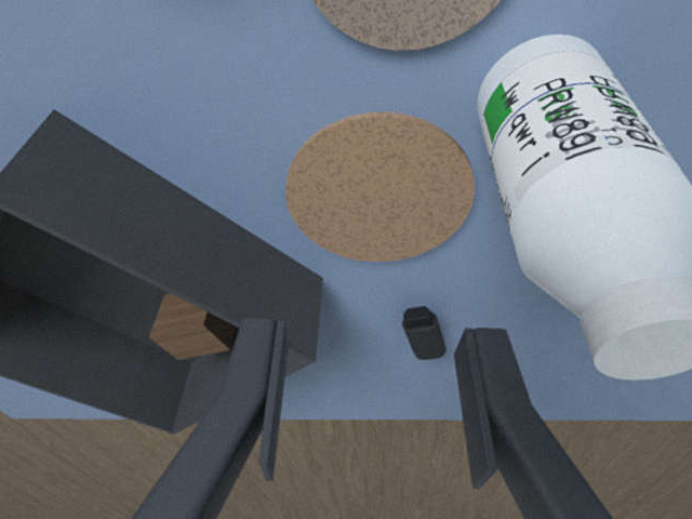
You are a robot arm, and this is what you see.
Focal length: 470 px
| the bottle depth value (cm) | 13.1 |
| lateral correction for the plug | right |
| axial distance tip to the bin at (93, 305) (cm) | 12.5 |
